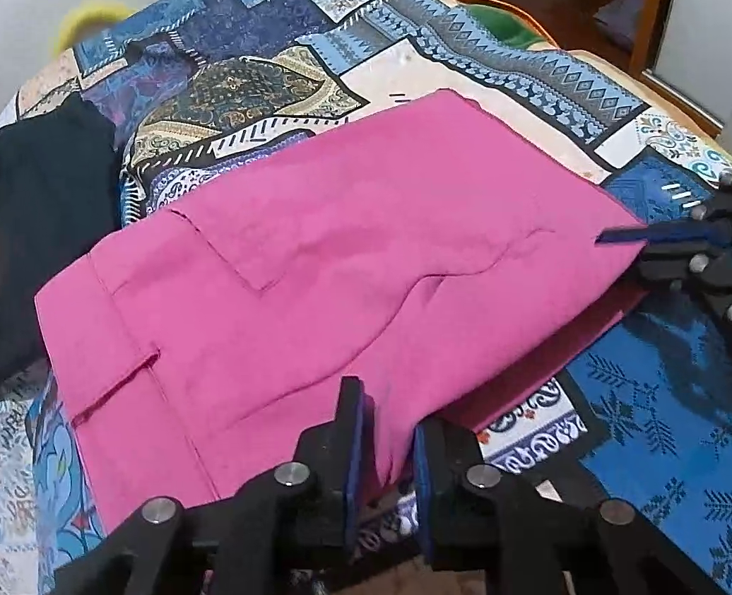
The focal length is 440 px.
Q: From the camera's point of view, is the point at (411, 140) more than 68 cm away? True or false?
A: false
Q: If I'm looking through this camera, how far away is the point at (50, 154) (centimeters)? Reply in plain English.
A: Along the camera's viewing axis, the point at (50, 154) is 37.9 cm out.
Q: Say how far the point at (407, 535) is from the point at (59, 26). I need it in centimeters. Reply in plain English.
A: A straight line from the point at (407, 535) to the point at (59, 26) would be 159.2 cm long.
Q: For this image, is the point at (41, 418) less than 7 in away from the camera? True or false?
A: false
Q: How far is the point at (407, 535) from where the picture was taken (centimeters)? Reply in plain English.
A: Relative to the camera, the point at (407, 535) sits at a depth of 11.5 cm.
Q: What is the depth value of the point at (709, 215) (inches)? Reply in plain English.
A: The z-distance from the camera to the point at (709, 215) is 5.2 in.
